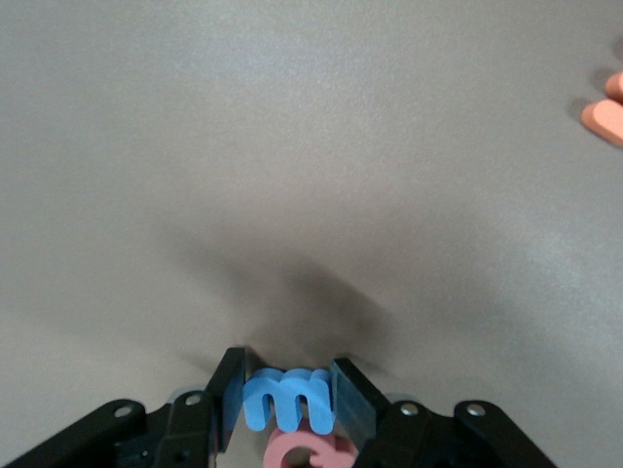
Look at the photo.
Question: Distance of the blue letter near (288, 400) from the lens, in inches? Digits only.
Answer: 5.9

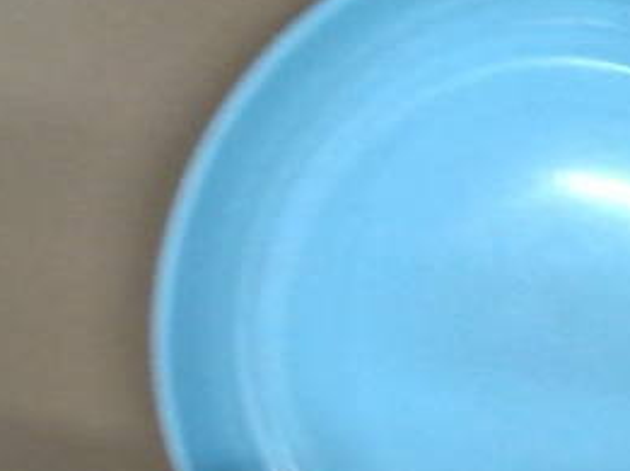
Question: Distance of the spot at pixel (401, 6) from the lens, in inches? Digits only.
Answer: 8.6

